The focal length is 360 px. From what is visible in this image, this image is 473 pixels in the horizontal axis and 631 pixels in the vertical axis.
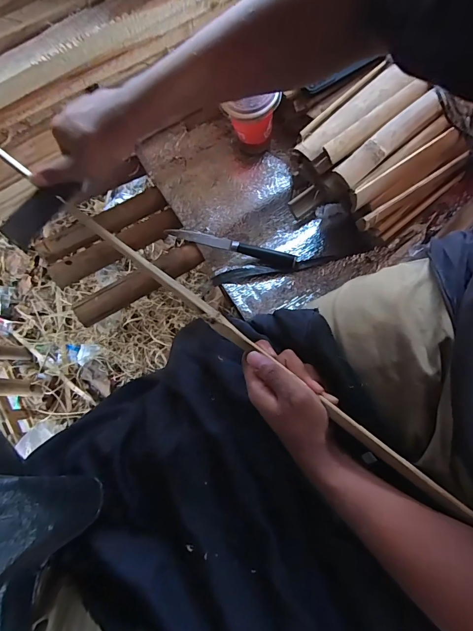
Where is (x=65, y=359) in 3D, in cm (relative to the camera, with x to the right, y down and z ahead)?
(-50.7, 13.0, 106.8)

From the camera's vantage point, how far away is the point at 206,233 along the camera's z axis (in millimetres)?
609

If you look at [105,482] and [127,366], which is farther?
[127,366]

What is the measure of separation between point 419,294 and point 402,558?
262 mm

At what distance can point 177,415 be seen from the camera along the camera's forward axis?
0.468m

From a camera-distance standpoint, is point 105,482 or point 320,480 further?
point 105,482

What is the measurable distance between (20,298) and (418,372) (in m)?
1.151

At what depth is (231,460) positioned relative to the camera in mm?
421

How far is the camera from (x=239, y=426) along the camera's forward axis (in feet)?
1.397

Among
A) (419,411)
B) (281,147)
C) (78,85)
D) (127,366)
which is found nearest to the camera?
(419,411)

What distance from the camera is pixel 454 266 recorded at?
40.2 centimetres

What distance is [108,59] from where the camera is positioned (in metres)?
0.534

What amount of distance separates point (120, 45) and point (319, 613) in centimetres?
75.6

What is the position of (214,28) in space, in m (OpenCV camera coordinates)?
(-0.020, -0.260, 0.326)

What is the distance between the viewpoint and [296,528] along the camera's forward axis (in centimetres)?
39.1

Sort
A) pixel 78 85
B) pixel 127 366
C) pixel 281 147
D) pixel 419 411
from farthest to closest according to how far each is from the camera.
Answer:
1. pixel 127 366
2. pixel 281 147
3. pixel 78 85
4. pixel 419 411

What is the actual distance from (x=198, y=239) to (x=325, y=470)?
0.406 meters

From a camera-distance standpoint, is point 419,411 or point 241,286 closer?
point 419,411

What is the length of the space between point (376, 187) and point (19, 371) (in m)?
1.131

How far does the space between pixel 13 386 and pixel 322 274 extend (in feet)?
2.665

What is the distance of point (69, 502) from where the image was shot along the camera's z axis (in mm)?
421

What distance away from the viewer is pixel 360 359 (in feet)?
1.283

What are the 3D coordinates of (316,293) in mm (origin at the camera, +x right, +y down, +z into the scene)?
(128, -36, 575)
